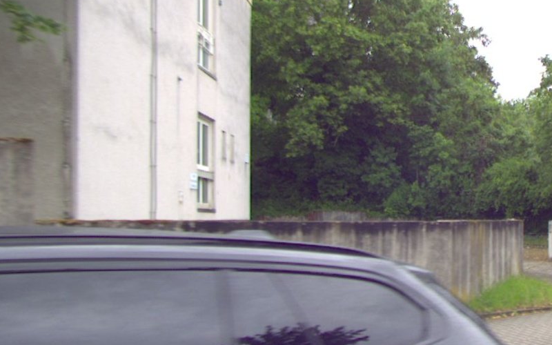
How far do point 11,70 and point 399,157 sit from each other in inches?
1103

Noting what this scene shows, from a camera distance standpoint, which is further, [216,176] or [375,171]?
[375,171]

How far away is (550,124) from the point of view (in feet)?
95.9

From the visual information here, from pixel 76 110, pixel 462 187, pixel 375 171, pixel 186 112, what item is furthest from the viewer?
pixel 375 171

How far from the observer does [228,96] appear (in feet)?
70.8

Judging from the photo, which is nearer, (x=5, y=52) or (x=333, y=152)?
(x=5, y=52)

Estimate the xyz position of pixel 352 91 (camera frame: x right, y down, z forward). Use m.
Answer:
(3.70, -3.71, 32.66)

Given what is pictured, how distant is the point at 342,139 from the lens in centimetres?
3658

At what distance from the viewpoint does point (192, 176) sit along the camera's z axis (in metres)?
18.0

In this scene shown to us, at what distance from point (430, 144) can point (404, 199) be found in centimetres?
296

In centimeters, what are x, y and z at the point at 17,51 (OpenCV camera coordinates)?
(-413, -188, 1229)

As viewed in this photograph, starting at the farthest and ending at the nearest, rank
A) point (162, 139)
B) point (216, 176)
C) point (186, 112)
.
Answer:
1. point (216, 176)
2. point (186, 112)
3. point (162, 139)

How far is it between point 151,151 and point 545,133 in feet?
67.1

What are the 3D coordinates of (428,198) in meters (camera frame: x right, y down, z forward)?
(8.26, 1.32, 36.39)

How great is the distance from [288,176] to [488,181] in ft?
47.3

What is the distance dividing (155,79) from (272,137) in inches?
1008

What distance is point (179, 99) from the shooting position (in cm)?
1702

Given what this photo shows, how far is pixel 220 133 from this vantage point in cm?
2063

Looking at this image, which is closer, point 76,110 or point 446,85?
point 76,110

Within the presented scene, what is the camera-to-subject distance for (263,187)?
42.1 meters

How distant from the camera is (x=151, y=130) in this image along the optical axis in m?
15.2

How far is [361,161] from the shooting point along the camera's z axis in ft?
131

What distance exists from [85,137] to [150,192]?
3.07 metres
